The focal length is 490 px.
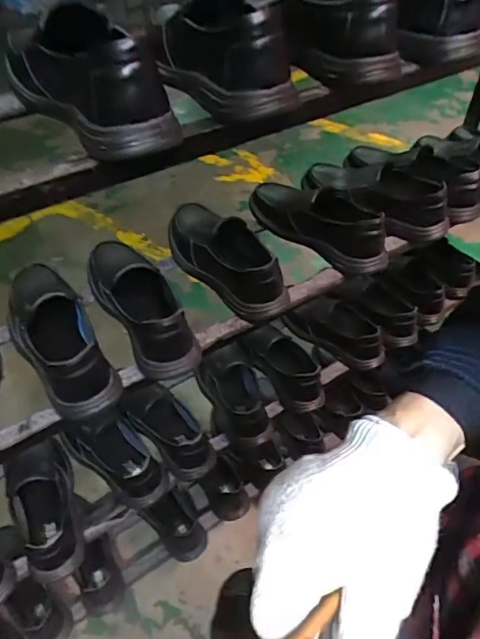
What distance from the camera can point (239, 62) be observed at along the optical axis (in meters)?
0.575

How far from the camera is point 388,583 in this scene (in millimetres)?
225

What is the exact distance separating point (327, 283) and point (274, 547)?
604mm

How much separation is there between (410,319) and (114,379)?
0.700 m

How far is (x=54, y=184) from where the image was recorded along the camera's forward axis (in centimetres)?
43.1

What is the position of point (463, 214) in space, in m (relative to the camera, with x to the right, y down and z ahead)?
(0.413, -0.193, 0.901)

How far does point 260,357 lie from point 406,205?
1.374ft

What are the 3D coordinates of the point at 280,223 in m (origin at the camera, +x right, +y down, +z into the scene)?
(0.076, -0.180, 0.915)

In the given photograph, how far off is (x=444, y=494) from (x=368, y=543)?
45 millimetres

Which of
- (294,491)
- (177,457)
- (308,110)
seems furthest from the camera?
(177,457)

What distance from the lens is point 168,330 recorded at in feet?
1.980

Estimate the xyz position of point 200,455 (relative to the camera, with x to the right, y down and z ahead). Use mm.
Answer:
(-70, 243, 870)

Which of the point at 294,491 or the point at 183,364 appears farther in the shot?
the point at 183,364

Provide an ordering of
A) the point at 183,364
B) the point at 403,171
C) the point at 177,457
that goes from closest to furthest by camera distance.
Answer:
1. the point at 183,364
2. the point at 177,457
3. the point at 403,171

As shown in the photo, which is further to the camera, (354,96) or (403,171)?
(403,171)

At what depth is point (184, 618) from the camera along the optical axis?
1.117 m

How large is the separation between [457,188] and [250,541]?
99.6 centimetres

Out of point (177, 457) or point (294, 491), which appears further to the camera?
point (177, 457)

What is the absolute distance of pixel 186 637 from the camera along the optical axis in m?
1.090

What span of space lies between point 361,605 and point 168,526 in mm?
942

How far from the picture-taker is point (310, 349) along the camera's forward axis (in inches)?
46.98

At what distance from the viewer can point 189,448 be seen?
841 mm

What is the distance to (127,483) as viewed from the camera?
2.677 ft
